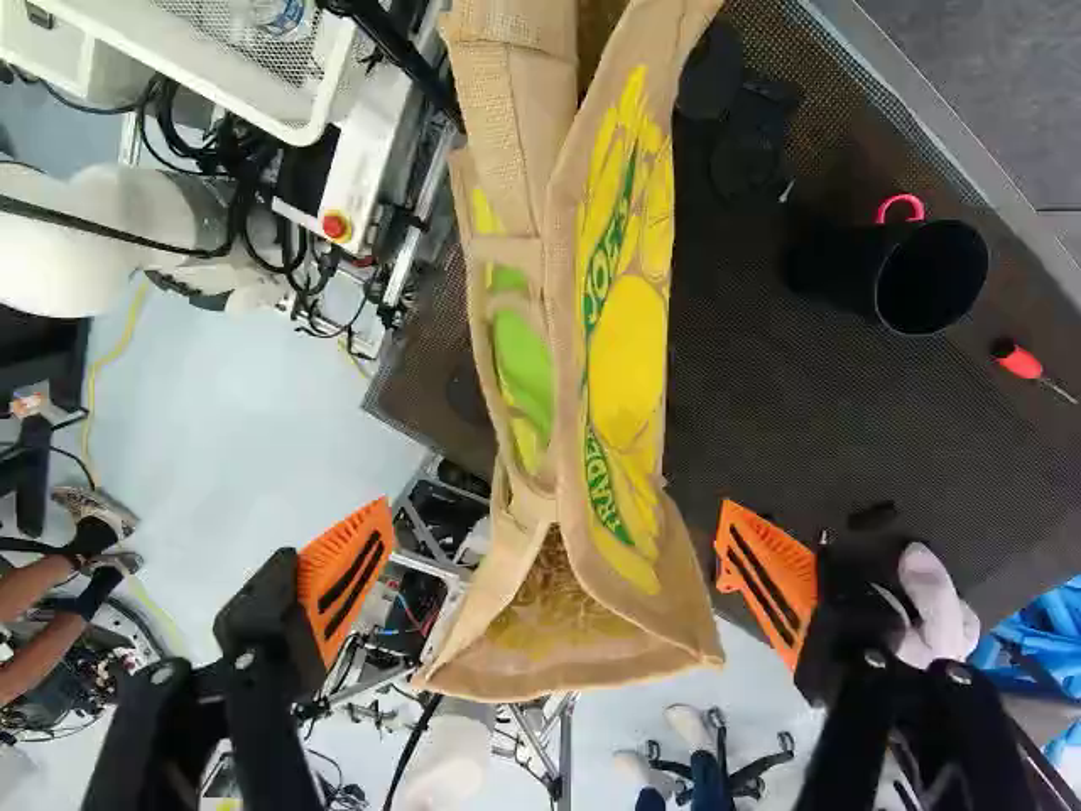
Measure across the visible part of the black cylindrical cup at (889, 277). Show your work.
Physical size ≈ 8.5 cm
Endpoints: (886, 224), (892, 331)
Apparent size = √((892 − 886)² + (331 − 224)²) = 107 px
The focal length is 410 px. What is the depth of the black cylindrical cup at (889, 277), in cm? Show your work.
Distance from the camera = focal length × physical size / apparent size = 410 × 8.5 / 107 = 32.6 cm
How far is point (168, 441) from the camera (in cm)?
132.1
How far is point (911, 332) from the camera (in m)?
0.327
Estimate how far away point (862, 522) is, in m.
0.595
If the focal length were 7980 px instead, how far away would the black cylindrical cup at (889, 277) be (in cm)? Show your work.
Distance from the camera = focal length × physical size / apparent size = 7980 × 8.5 / 107 = 633.9 cm
